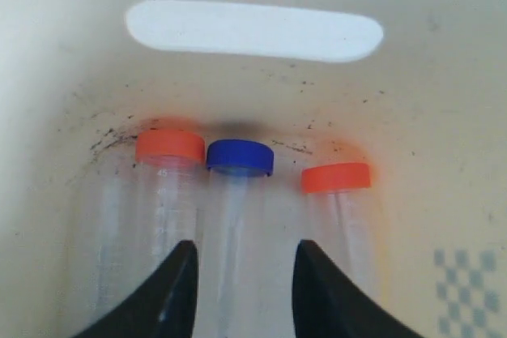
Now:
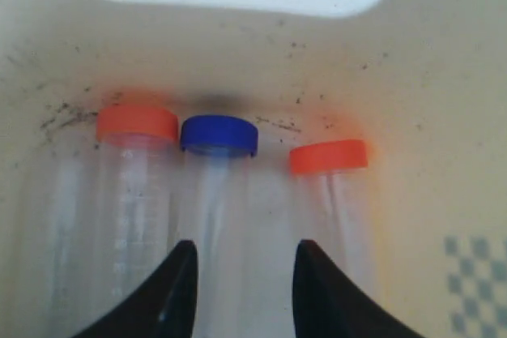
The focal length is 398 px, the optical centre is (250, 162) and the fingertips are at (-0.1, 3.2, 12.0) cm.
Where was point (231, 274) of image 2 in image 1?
[249, 282]
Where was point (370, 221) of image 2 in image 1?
[373, 235]
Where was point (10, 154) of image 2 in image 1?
[65, 172]
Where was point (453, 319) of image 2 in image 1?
[440, 322]
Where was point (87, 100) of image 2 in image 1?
[128, 126]
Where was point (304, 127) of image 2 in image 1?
[315, 150]
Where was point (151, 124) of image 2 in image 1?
[182, 147]
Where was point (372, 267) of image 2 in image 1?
[375, 276]
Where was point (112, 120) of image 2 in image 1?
[149, 143]
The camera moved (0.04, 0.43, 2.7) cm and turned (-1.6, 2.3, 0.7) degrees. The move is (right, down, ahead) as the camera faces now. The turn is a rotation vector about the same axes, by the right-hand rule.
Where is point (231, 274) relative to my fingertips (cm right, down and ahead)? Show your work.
Match in image 1: (249, 282)
Lens distortion: small
With the camera's turn undone = (249, 282) rotated by (1.6, -2.3, -0.7) degrees = (234, 270)
Shift in y = 270 - 274 = -4 px, too small to triangulate
Estimated depth: about 18.0 cm
Right of the camera = (x - centre x) * depth / focal length = (231 - 250) * 18.0 / 398 = -0.9 cm
Down from the camera = (y - centre y) * depth / focal length = (274 - 162) * 18.0 / 398 = 5.1 cm
From the fingertips = (right, down, depth) - fingertips = (-0.9, 5.1, 18.0) - (-0.1, 3.2, 12.0) = (-0.8, 1.9, 6.0) cm
Would closing now pinch that exact spot? no
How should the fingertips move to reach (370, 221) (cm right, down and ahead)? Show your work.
Match in image 1: (373, 235)
Lens distortion: small
With the camera's turn undone = (373, 235) rotated by (1.6, -2.3, -0.7) degrees = (356, 221)
Shift in x = 356 - 370 = -14 px
Pixels from centre = 356 - 250 = 106 px
Depth = (focal length * move right - pixels from centre * move ahead) / shift = (398 * 0.04 - 106 * 2.7) / (-14) = (15.92 - 286.2) / (-14) = -270.28 / (-14) = 19.3 cm
Right of the camera = (x - centre x) * depth / focal length = (370 - 250) * 19.3 / 398 = 5.8 cm
Down from the camera = (y - centre y) * depth / focal length = (221 - 162) * 19.3 / 398 = 2.9 cm
From the fingertips = (right, down, depth) - fingertips = (5.8, 2.9, 19.3) - (-0.1, 3.2, 12.0) = (5.9, -0.3, 7.3) cm
Would closing now pinch that exact spot? no
